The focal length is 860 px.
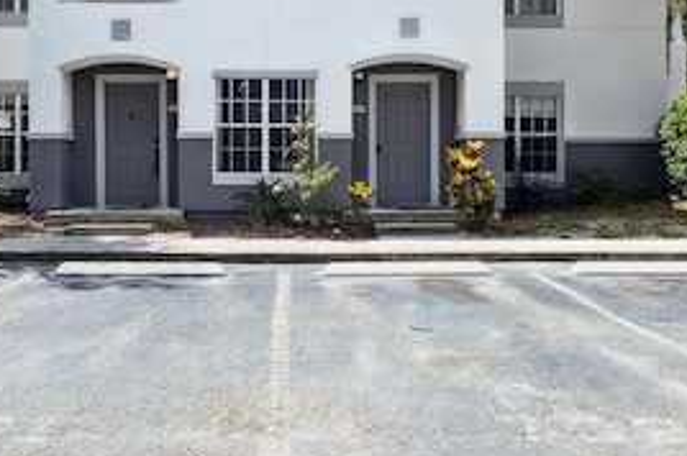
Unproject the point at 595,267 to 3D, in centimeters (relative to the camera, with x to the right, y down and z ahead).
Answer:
(328, 50, 1155)

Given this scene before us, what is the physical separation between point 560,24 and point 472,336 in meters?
11.7

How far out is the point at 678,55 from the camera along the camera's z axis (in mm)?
17638

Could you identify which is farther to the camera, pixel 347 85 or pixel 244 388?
pixel 347 85

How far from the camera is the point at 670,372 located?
20.4ft

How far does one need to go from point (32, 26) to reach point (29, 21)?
396mm

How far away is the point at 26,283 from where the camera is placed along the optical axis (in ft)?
32.3

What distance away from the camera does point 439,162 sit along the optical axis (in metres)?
16.1

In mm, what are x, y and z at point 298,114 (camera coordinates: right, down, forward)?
(-820, -2049, 15152)

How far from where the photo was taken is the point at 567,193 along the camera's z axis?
17.5 meters

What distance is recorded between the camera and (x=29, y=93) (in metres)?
15.2

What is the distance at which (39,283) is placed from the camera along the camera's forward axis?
32.3ft

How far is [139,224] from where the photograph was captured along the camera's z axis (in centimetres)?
1434

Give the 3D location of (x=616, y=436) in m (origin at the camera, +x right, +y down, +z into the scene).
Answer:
(1.46, 1.11, 4.81)

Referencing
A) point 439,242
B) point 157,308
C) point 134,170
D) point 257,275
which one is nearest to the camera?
point 157,308

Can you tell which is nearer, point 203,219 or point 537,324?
point 537,324

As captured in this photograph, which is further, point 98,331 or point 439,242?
point 439,242

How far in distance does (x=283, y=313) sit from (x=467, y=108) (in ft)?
26.5

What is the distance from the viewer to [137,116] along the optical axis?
15.8 metres

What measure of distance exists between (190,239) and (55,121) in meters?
3.73

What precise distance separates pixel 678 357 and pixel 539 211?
33.7 feet

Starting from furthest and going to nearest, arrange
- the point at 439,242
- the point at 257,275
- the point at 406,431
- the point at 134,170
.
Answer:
the point at 134,170 > the point at 439,242 > the point at 257,275 > the point at 406,431

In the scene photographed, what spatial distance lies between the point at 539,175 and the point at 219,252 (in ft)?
26.5
